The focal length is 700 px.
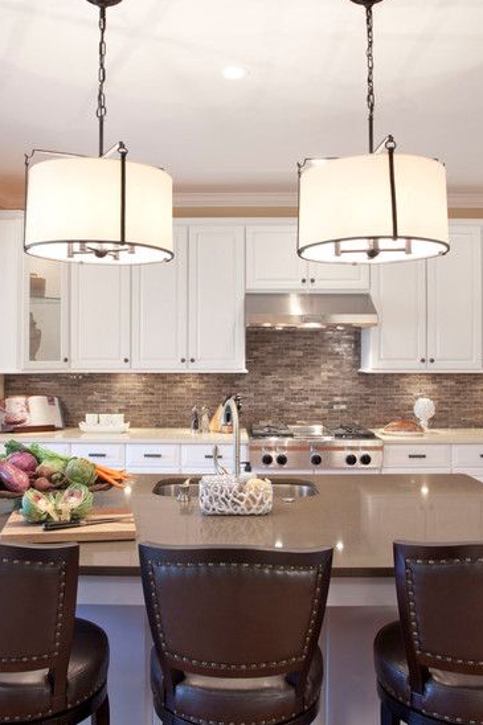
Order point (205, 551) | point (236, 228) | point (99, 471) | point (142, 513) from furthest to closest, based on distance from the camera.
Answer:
point (236, 228) > point (99, 471) > point (142, 513) > point (205, 551)

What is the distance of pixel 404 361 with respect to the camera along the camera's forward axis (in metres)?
5.15

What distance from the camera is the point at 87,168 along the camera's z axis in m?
2.01

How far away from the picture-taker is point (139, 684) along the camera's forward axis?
229 cm

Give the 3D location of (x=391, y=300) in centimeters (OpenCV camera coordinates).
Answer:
(109, -45, 514)

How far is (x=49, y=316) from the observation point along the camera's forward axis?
5.08 meters

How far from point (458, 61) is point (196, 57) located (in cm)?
112

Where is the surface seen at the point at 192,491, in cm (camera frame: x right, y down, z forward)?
(-19, 51, 278)

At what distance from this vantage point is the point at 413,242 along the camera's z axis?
233 cm

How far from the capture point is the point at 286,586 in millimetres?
1576

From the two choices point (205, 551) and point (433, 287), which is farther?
point (433, 287)

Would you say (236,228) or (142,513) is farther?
(236,228)

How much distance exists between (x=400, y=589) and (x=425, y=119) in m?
2.82

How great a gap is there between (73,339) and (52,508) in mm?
3170

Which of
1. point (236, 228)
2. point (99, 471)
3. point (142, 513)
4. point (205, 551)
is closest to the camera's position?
point (205, 551)

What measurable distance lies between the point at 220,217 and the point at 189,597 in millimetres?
4043

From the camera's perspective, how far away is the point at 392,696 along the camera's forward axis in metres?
1.85

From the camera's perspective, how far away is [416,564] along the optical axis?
64.0 inches

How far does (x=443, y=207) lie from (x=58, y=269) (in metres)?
3.55

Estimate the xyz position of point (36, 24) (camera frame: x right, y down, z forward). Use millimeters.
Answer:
(-782, -1288, 2635)

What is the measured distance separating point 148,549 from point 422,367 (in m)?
3.90

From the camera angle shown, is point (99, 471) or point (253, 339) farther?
point (253, 339)

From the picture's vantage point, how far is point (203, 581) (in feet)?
5.15
